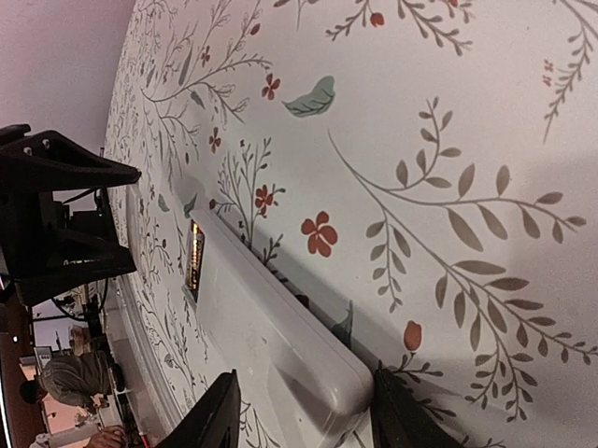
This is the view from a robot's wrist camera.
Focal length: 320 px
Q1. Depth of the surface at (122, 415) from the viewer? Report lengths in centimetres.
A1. 67.6

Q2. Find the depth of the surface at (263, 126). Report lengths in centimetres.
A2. 13.5

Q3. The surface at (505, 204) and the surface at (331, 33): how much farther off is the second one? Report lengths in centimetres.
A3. 3.7

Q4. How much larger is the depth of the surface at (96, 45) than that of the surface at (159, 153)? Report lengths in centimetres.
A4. 19.1

